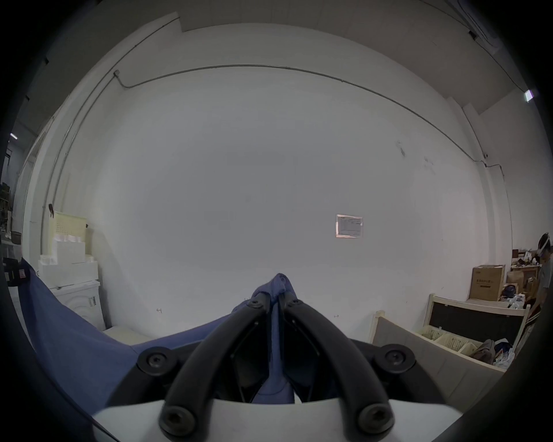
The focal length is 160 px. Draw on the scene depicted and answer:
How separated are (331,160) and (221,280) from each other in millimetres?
1153

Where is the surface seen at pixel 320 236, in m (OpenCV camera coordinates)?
(0.287, 0.097, 1.058)

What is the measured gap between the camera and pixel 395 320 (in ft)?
3.310

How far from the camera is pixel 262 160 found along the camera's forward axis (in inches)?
42.96

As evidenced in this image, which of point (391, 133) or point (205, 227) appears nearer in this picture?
point (205, 227)

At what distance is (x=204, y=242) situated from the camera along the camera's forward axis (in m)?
0.979

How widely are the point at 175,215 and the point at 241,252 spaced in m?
0.525

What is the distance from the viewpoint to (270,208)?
41.33 inches

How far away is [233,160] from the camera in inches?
42.16

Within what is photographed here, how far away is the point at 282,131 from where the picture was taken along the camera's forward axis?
1141 millimetres

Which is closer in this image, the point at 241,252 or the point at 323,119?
the point at 241,252

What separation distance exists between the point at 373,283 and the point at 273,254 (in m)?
0.800

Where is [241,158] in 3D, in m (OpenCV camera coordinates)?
(-0.246, -0.437, 1.078)

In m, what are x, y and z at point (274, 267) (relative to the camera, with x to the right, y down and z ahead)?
(-0.011, 0.286, 1.000)

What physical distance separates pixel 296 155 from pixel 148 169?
1.169 meters

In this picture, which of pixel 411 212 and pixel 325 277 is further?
pixel 411 212

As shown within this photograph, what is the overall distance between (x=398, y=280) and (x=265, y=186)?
4.277 ft

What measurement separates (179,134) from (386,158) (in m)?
1.821

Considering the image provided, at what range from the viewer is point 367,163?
1.188 meters

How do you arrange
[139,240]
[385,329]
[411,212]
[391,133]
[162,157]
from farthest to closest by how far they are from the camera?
[391,133], [411,212], [162,157], [139,240], [385,329]

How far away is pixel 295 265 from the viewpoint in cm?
101.4

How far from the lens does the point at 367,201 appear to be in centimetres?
113.6

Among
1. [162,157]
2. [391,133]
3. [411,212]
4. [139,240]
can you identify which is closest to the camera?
[139,240]
